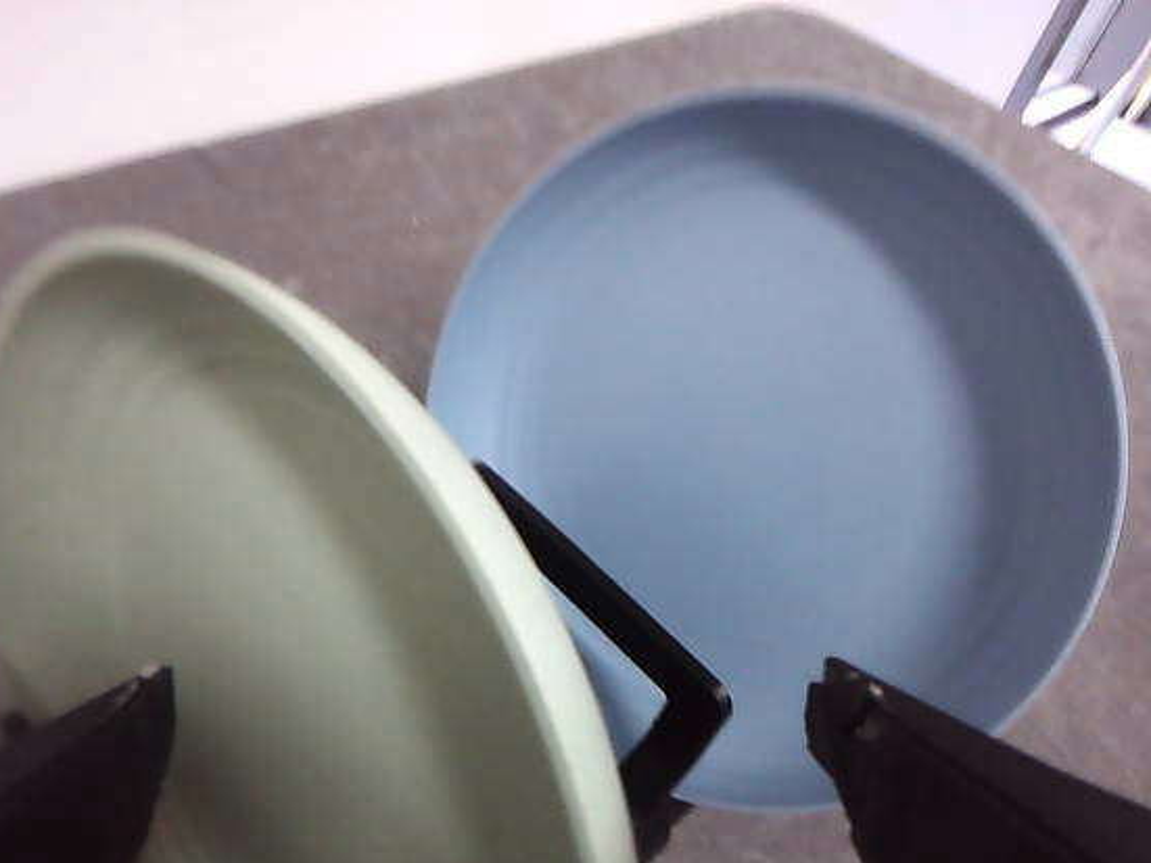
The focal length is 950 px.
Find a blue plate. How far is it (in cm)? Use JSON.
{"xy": [799, 418], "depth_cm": 27.6}
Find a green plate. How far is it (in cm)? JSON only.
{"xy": [232, 625], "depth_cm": 21.4}
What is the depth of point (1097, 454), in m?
0.215
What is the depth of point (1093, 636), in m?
0.384
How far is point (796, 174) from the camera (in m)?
0.265
